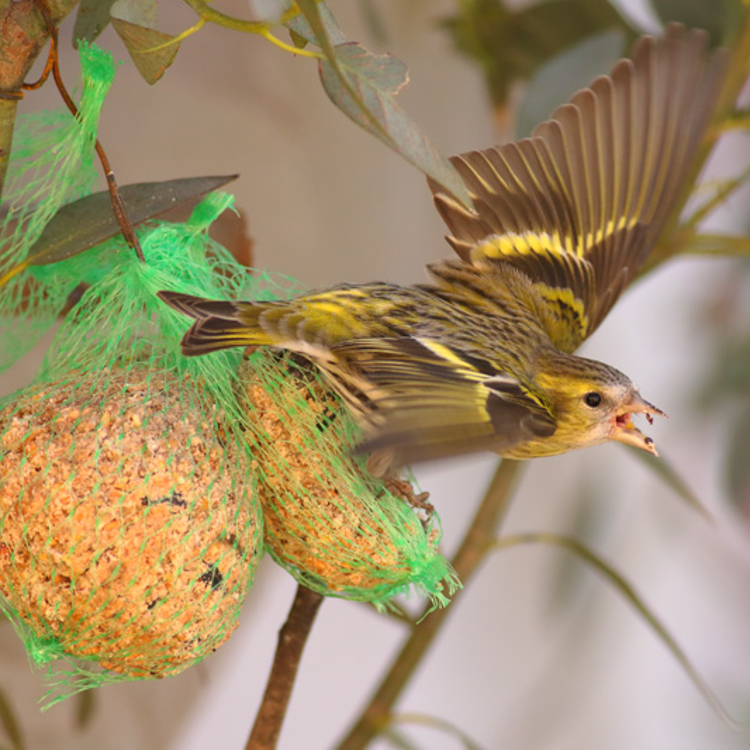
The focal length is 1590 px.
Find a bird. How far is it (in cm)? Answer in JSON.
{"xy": [508, 277], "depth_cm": 38.6}
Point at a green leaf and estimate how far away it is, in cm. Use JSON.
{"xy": [632, 601], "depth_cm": 43.4}
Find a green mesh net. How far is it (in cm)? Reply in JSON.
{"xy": [159, 443], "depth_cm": 31.7}
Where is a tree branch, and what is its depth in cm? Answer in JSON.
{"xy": [434, 621], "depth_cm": 43.3}
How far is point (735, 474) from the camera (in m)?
0.630
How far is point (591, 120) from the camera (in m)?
0.390
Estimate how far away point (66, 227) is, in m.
0.334
